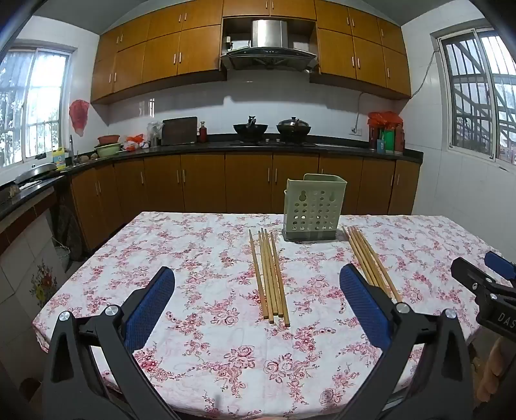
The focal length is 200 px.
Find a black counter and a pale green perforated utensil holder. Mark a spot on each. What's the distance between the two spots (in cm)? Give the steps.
Black counter: at (226, 145), depth ≈ 156.7 cm
Pale green perforated utensil holder: at (313, 208), depth ≈ 42.5 cm
Difference across the image ≈ 64.6 cm
Depth difference = 156.7 - 42.5 = 114.2 cm
Straight-line distance = √(difference across the image² + depth difference²) = √(64.6² + 114.2²) = 131.2 cm
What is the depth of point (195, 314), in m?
0.247
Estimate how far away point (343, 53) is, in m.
1.333
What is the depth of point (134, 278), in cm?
30.0
